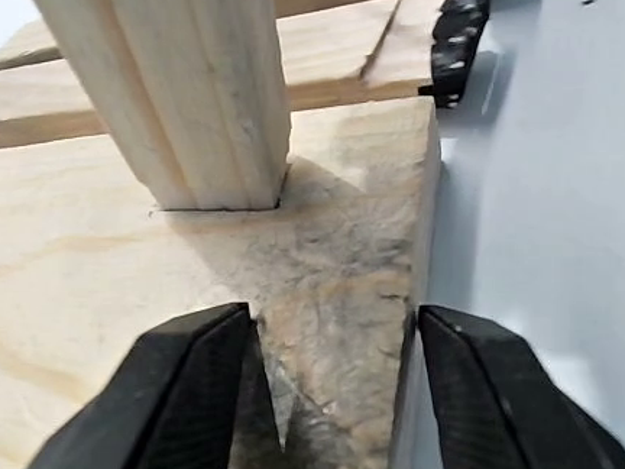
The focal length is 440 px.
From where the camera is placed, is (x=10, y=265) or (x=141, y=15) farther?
(x=10, y=265)

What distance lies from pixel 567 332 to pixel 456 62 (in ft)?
0.29

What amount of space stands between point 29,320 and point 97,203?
3.9 cm

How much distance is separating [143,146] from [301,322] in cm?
5.8

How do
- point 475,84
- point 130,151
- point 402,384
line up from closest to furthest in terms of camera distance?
point 402,384
point 130,151
point 475,84

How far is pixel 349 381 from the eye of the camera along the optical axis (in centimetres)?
8.6

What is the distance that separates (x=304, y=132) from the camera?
131mm

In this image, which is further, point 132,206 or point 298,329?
point 132,206

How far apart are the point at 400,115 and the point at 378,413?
81mm

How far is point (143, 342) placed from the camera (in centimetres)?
7.2

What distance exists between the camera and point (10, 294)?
12.7 centimetres

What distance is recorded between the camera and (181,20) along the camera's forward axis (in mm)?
90

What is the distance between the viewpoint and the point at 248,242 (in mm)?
115

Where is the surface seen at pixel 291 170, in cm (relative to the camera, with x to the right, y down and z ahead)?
(-0.6, -1.7, 12.4)

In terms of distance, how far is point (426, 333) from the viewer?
8.7cm

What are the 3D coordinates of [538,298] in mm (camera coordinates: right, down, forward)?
(60, 17, 113)

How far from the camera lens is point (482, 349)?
2.65 inches

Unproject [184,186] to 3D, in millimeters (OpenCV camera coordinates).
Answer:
(-34, -12, 119)

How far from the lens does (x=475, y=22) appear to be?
15.4cm

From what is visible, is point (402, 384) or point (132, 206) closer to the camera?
point (402, 384)

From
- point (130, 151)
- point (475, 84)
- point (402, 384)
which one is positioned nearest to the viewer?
point (402, 384)

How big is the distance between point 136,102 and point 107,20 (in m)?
0.02

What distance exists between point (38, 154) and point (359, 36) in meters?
0.12
